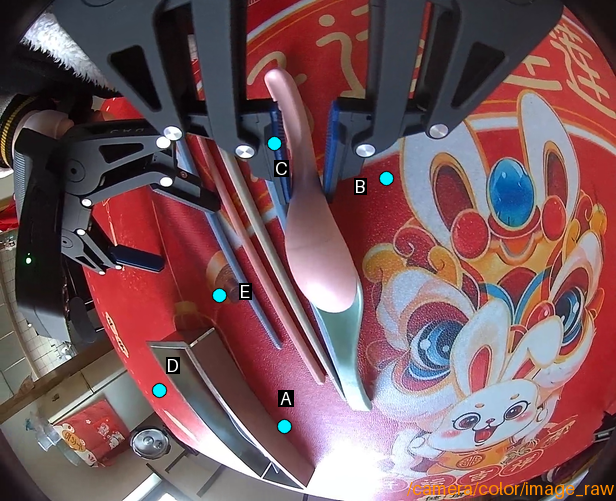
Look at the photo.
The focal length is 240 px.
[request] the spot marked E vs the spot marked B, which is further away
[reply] the spot marked E
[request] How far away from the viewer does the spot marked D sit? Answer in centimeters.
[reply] approximately 36.6 cm
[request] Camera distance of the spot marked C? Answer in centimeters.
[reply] approximately 7.4 cm
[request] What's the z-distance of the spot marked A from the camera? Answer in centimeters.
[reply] approximately 22.4 cm
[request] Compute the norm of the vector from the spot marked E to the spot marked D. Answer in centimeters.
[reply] approximately 38.8 cm
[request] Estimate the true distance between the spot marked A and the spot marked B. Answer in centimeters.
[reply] approximately 27.6 cm
